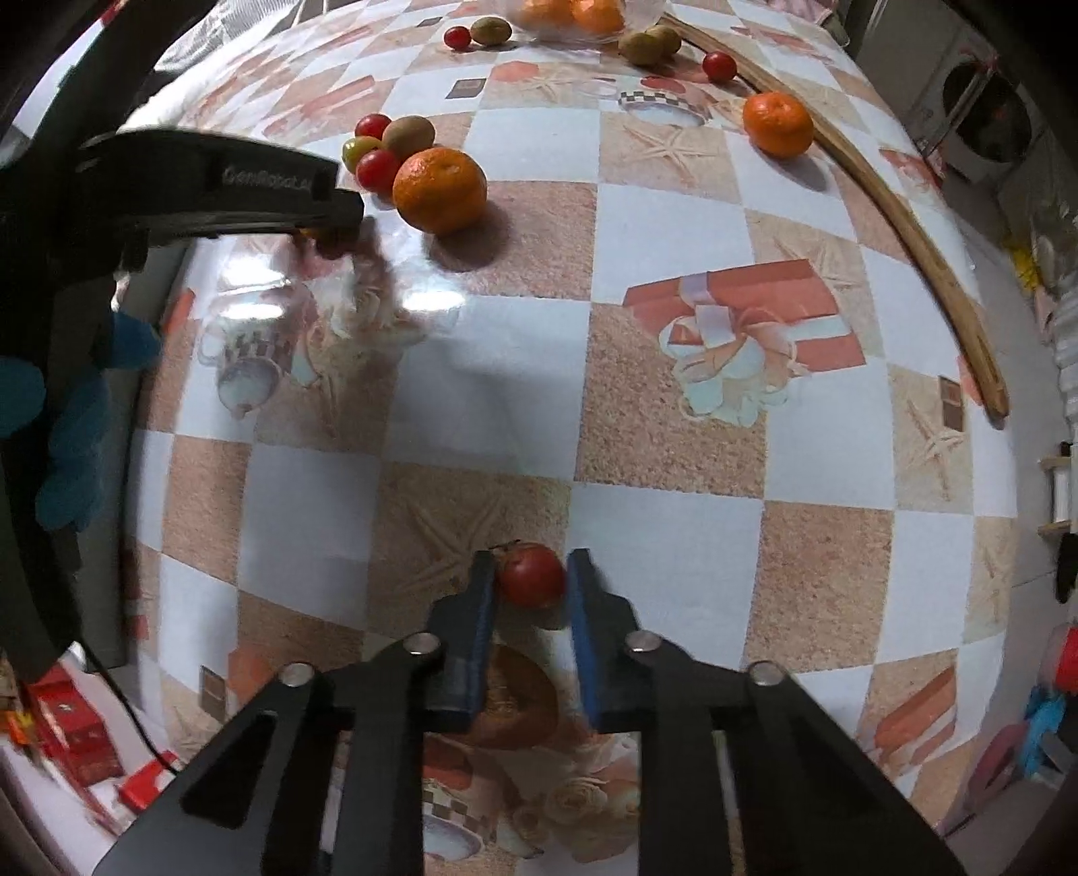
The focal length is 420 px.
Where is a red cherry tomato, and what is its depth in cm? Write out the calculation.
Position in the image: (529, 570)
Opposite edges: (531, 542), (531, 608)
Apparent size = 608 − 542 = 66 px
True size ≈ 2.0 cm
Depth = focal length × true size ÷ apparent size = 420 × 2.0 ÷ 66 = 12.7 cm
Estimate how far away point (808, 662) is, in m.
0.113
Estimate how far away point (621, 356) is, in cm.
13.7
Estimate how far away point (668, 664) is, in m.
0.071
